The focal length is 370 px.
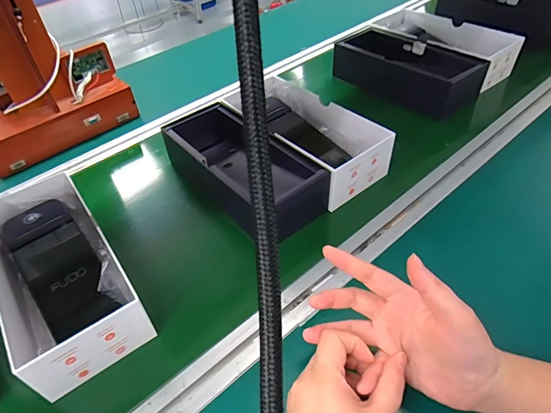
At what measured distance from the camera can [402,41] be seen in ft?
2.467

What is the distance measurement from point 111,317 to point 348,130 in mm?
426

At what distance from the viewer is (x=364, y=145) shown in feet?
1.906

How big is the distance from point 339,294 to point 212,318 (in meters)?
0.635

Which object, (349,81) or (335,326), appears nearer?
(335,326)

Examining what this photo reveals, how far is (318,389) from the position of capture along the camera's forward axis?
283 mm

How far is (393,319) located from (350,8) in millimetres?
1442

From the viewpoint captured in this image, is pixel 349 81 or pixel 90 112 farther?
pixel 349 81

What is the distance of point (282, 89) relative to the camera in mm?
647

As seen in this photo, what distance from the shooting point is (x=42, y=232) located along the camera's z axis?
44.3cm

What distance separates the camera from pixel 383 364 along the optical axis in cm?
31.1

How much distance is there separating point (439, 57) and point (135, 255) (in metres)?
0.753

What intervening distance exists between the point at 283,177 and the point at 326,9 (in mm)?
1253

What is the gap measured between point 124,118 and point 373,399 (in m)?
0.630

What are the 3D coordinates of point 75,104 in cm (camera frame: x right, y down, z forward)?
(-35.3, -18.1, 63.4)

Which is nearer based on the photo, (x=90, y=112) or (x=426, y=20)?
(x=90, y=112)

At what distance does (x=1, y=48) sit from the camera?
564 mm

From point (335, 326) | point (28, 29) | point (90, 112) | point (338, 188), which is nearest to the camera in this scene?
point (335, 326)

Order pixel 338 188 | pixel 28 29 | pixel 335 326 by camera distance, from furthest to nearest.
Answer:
pixel 28 29 → pixel 338 188 → pixel 335 326

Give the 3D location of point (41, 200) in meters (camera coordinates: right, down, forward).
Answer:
(-0.319, -0.008, 0.484)

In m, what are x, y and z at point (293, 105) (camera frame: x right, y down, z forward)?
(0.029, -0.173, 0.643)

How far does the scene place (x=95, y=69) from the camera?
67.9 centimetres

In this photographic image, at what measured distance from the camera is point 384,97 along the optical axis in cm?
73.6
